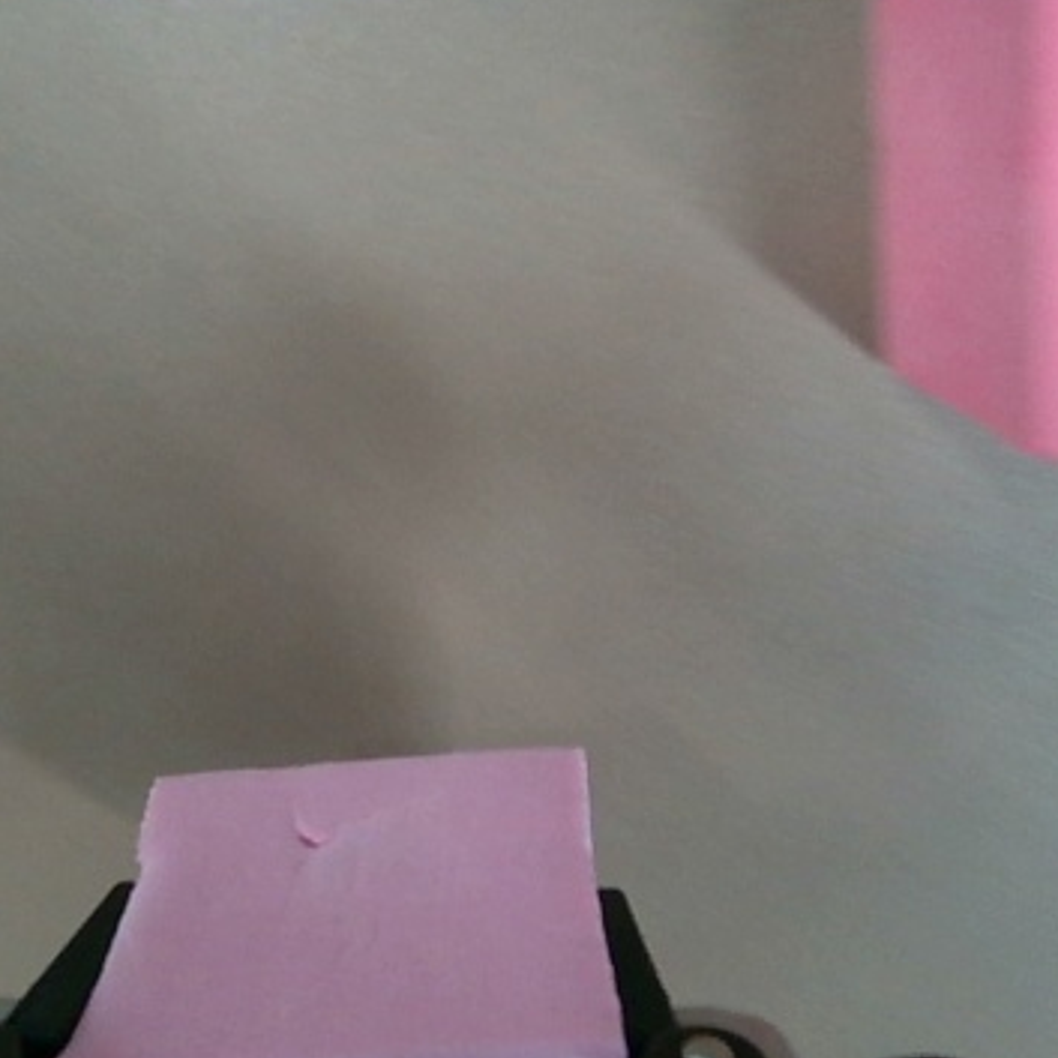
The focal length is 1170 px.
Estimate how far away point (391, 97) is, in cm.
18.6
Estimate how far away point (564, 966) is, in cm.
13.2
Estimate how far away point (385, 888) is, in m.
0.146
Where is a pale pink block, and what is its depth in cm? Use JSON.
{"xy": [352, 1032], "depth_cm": 12.4}
